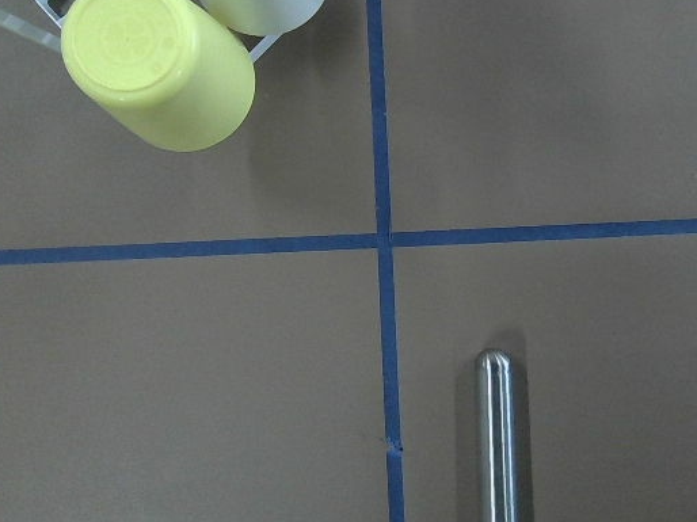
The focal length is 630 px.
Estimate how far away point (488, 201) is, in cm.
41.5
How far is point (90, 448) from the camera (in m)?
0.41
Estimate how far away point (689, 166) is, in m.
0.41
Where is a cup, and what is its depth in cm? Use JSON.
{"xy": [168, 72], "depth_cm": 26.2}
